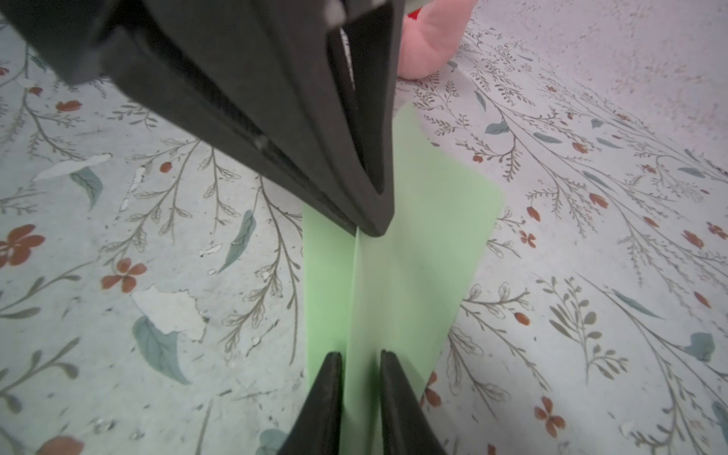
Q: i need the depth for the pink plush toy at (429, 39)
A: 224 mm.
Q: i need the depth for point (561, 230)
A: 176 mm.
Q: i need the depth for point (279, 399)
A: 93 mm.
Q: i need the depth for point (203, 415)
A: 86 mm.
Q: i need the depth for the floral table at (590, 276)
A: 157 mm.
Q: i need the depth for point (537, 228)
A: 173 mm.
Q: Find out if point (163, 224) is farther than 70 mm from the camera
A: Yes.
